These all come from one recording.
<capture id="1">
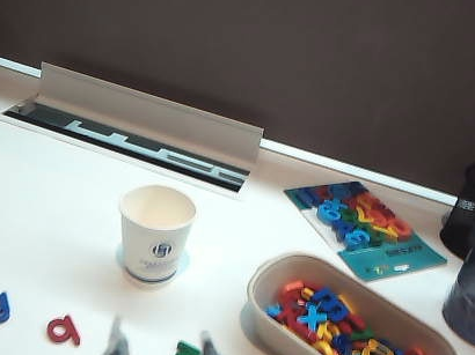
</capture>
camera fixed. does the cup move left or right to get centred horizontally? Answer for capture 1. right
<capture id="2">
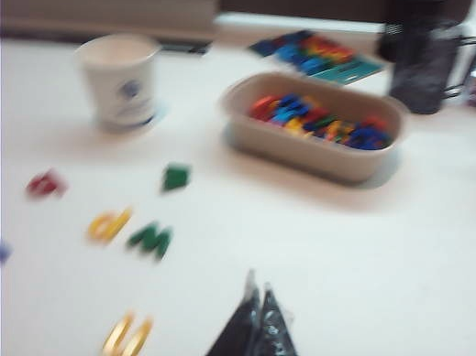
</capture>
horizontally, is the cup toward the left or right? left
